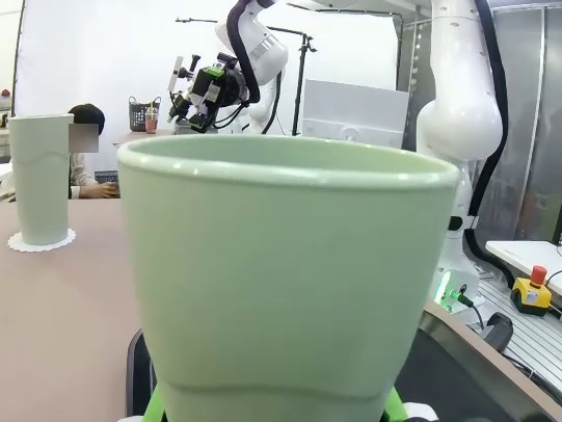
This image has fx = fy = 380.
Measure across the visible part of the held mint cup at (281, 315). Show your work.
Physical size ≈ 6.1 cm
Edges: (140, 315), (421, 315)
Apparent size = 421 − 140 = 281 px
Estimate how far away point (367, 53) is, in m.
3.108
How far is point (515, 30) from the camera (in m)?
2.358
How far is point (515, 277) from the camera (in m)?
0.832
